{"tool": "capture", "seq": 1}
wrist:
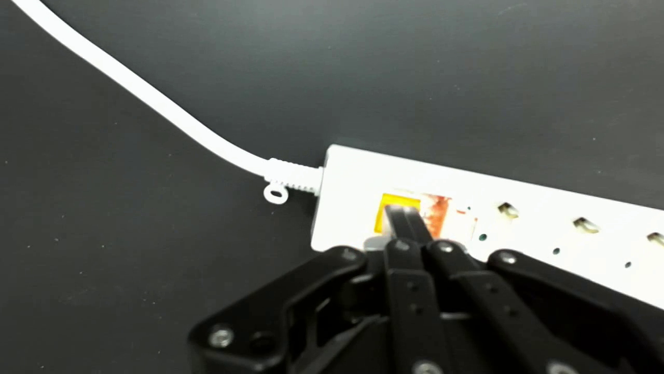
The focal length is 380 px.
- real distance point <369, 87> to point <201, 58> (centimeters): 9
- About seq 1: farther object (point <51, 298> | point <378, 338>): point <51, 298>
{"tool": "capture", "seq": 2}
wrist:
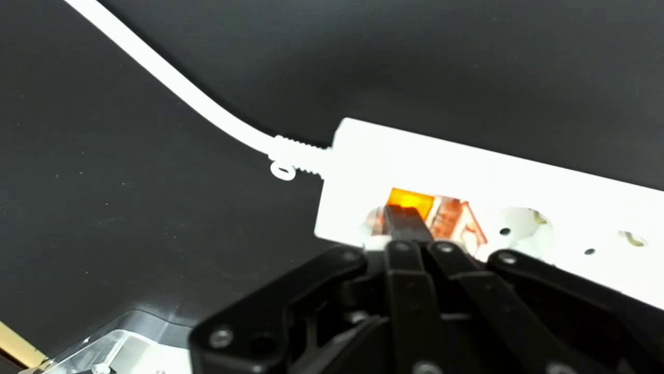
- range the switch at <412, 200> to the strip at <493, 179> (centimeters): 4
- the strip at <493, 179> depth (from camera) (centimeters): 17
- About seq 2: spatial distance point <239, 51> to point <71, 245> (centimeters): 20
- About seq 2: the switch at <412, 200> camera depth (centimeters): 18
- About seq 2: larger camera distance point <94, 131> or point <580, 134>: point <94, 131>
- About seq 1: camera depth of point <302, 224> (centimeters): 23
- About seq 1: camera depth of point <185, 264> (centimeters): 23
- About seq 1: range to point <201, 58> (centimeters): 20
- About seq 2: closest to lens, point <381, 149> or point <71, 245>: point <381, 149>
